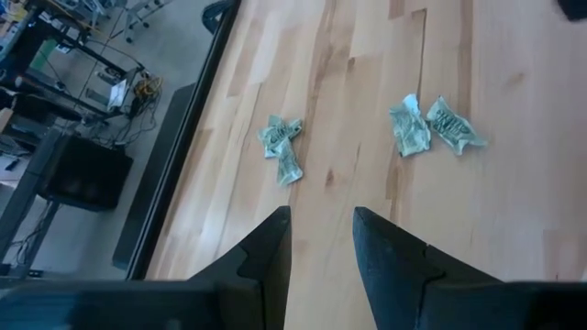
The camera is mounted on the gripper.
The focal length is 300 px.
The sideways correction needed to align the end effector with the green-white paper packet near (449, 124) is 12 cm right.
